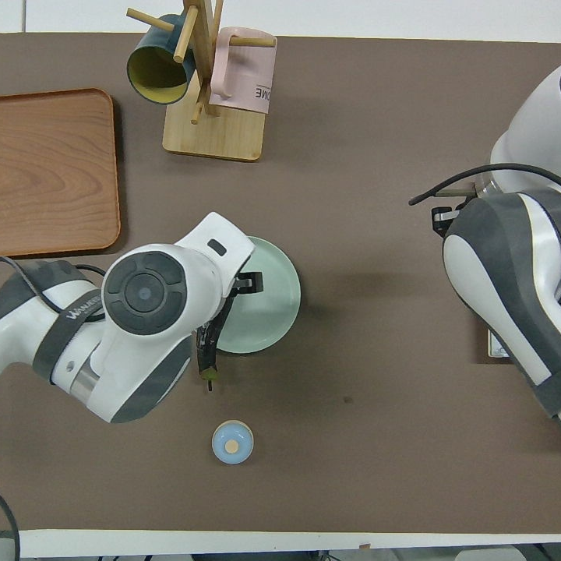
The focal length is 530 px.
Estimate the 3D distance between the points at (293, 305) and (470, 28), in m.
0.55
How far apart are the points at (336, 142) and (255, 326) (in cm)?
33.1
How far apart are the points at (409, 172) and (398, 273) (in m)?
0.17
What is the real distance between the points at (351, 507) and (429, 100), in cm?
66.5
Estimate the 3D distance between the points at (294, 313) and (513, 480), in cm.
42.5
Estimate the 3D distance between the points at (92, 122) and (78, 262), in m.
0.23
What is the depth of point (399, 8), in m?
0.89
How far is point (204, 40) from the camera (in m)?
0.65
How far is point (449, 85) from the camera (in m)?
0.88
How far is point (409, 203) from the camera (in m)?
0.87
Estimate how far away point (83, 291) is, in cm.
50.1
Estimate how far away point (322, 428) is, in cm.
83.7
